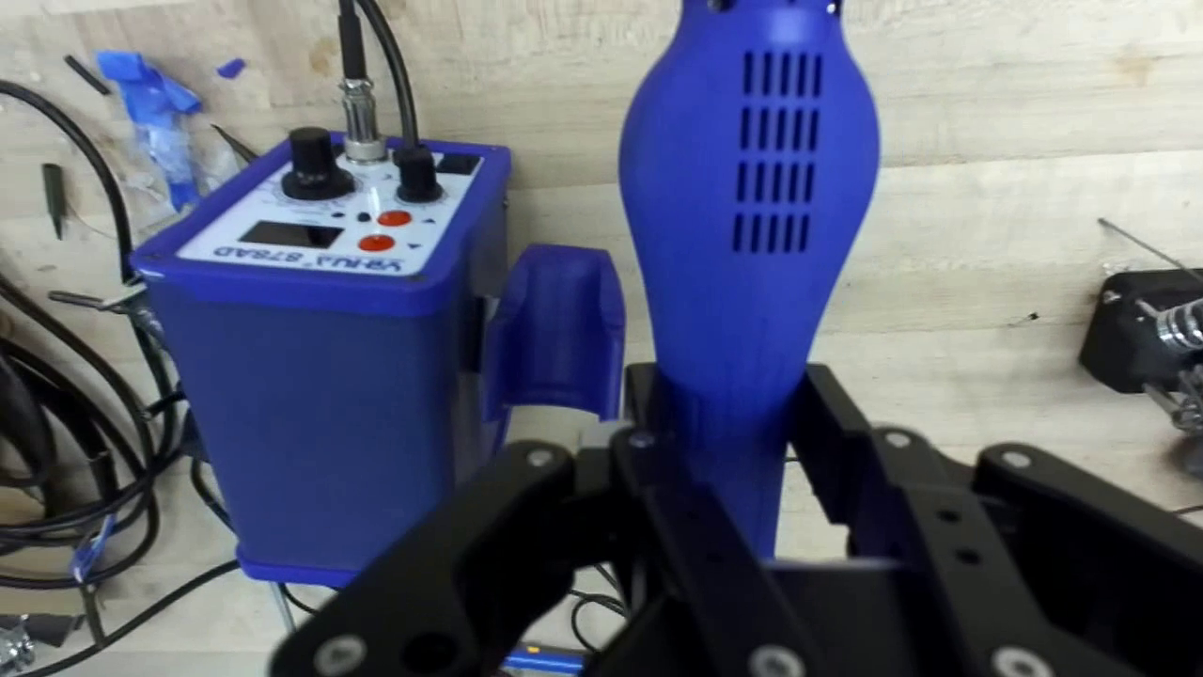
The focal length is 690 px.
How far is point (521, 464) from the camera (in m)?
0.115
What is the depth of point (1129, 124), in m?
0.303
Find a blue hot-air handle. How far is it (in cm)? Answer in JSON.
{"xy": [749, 161], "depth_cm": 12.5}
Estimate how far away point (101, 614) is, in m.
0.529
